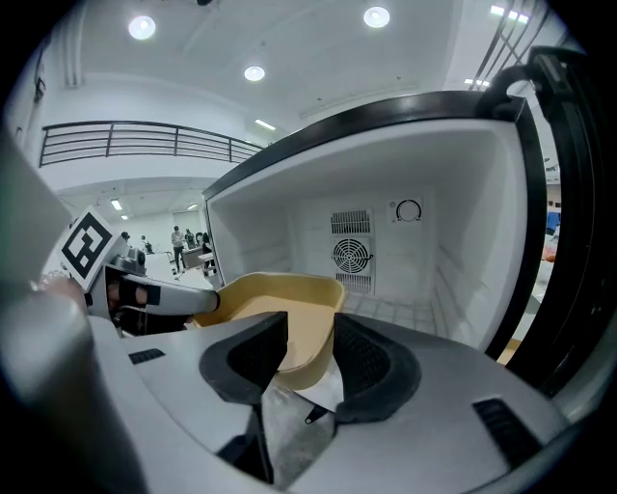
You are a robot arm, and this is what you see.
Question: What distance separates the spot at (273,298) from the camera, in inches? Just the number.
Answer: 7.1

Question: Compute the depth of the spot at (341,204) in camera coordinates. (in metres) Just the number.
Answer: 0.311

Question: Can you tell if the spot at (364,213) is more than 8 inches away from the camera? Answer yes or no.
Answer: yes

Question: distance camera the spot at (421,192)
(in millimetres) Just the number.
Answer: 216

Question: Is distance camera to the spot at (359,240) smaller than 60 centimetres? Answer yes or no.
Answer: yes

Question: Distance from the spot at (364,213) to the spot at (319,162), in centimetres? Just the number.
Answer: 20.4

